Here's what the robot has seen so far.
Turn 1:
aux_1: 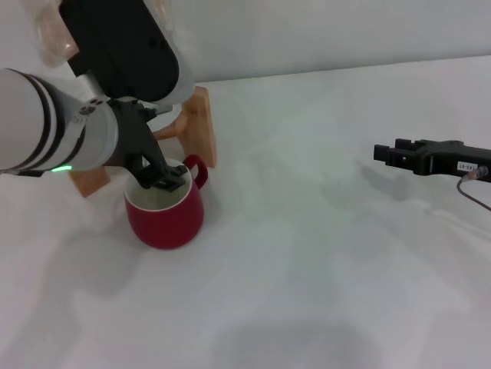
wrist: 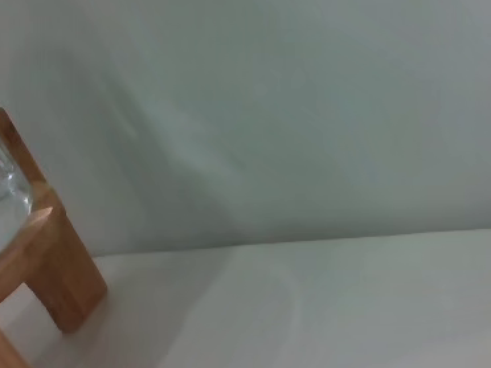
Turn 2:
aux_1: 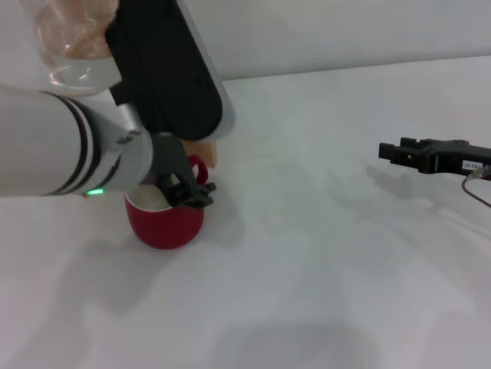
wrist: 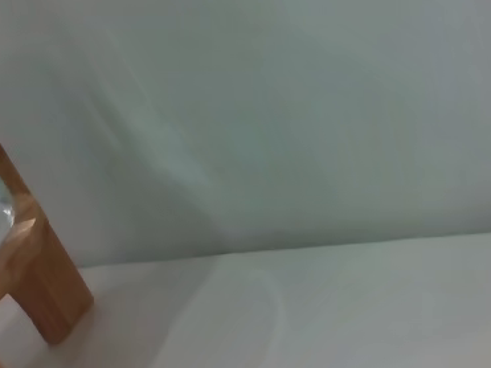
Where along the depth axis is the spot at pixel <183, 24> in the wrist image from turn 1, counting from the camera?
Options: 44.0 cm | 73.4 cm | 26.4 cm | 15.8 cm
44.0 cm

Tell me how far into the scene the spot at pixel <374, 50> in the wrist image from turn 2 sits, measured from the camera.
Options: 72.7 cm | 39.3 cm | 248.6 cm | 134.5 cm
39.3 cm

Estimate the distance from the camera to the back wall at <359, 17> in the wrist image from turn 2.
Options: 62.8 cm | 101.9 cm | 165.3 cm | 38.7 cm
38.7 cm

